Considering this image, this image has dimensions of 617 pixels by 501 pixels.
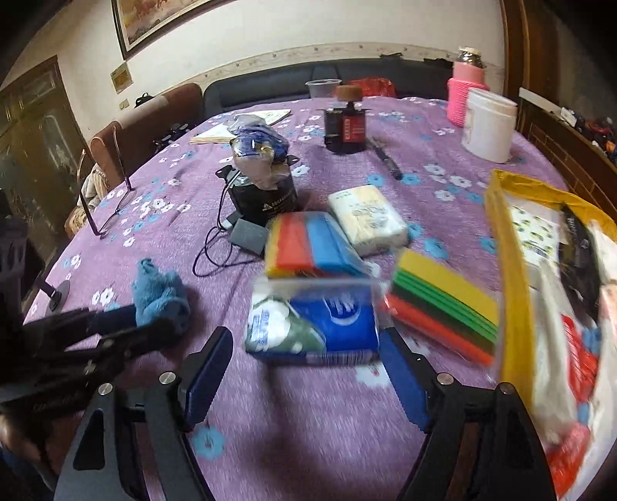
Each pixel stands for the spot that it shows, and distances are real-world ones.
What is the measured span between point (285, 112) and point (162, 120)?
1.283 meters

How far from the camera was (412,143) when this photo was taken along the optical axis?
0.294 meters

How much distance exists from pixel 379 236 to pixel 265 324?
0.337ft

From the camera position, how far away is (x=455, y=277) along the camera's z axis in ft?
0.408

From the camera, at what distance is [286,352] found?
119 millimetres

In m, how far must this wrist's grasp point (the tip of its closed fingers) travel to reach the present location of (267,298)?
0.030

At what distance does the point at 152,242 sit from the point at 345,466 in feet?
0.913

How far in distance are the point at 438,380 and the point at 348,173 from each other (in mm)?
240

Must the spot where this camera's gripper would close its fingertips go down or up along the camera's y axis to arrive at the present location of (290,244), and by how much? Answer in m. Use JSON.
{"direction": "up", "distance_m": 0.049}

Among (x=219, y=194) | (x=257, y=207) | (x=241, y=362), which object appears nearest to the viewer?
(x=241, y=362)

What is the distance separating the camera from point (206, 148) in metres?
0.413

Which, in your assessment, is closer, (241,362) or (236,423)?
(236,423)

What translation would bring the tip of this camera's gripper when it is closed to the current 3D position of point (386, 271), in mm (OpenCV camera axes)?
(59, -33, 37)

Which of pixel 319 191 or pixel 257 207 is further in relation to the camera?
pixel 319 191

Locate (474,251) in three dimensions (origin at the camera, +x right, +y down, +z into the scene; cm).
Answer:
(14.4, -1.3, 16.3)

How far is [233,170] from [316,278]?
0.453 feet

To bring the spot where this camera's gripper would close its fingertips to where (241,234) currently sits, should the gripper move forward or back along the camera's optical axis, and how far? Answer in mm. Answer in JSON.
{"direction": "forward", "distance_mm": 60}

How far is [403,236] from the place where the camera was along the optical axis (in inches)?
6.73

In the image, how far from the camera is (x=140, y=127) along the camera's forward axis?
100.5 centimetres

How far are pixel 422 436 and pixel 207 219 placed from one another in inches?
10.68

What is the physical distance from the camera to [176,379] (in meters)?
0.069

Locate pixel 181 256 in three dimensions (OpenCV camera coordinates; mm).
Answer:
(-121, -9, 211)

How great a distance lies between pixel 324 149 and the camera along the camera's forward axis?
0.298m

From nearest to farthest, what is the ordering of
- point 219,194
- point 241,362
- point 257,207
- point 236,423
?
1. point 236,423
2. point 241,362
3. point 257,207
4. point 219,194

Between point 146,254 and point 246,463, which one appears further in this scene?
point 146,254

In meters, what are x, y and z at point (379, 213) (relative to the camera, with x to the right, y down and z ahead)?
(0.059, -0.042, 0.179)

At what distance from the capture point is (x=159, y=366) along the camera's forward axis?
0.140 m
